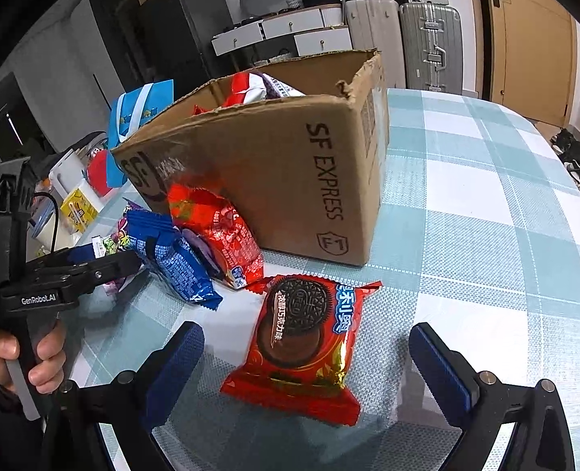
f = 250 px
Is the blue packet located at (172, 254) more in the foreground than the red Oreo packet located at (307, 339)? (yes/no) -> no
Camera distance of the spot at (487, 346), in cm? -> Looks like 10.2 cm.
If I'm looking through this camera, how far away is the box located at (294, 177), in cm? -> 12.5 cm, roughly.
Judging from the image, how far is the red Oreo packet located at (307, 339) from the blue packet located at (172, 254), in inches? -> Somewhere around 3.9 in.
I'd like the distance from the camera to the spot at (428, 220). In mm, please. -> It's roughly 177 mm from the lens.
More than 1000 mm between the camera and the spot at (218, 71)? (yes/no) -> yes
